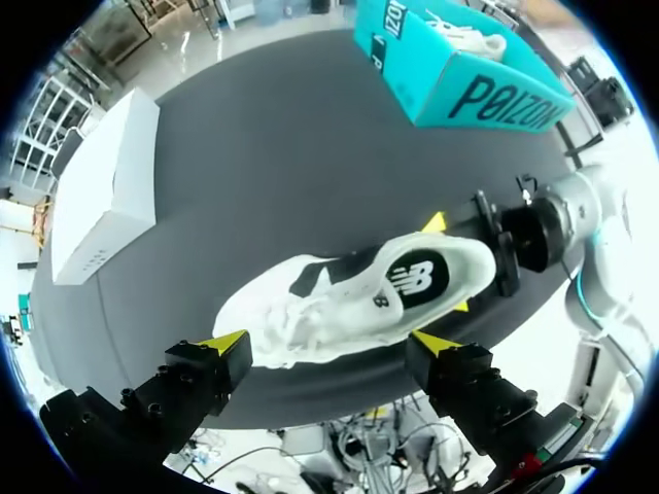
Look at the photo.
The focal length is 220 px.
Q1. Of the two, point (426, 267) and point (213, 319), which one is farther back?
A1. point (213, 319)

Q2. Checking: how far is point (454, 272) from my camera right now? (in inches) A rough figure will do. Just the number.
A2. 8

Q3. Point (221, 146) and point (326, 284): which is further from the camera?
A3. point (221, 146)

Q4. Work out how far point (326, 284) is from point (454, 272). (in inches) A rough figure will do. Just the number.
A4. 5

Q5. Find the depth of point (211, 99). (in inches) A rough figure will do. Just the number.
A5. 11

